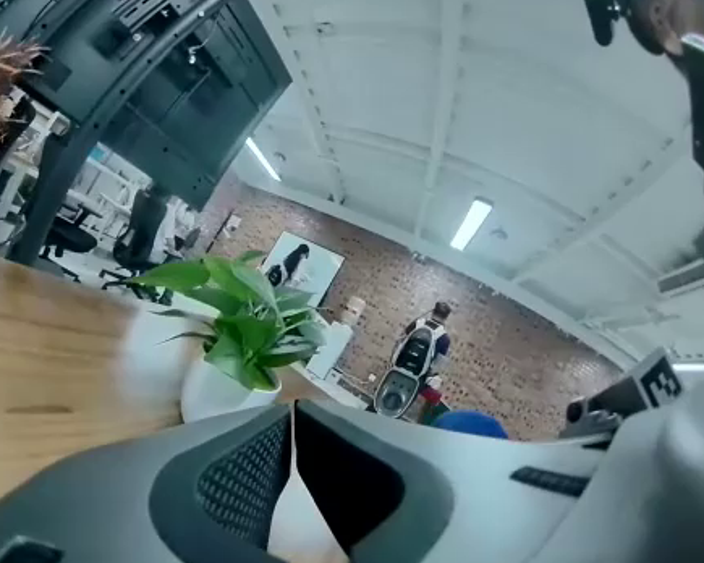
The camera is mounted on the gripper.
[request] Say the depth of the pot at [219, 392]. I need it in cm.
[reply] Roughly 19.1 cm from the viewpoint.
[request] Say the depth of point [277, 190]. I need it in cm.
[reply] Roughly 436.6 cm from the viewpoint.
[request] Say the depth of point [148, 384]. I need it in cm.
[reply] Roughly 20.2 cm from the viewpoint.
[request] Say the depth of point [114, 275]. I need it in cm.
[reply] Roughly 162.1 cm from the viewpoint.
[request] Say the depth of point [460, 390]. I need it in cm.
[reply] Roughly 355.7 cm from the viewpoint.
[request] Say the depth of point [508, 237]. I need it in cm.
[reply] Roughly 314.3 cm from the viewpoint.
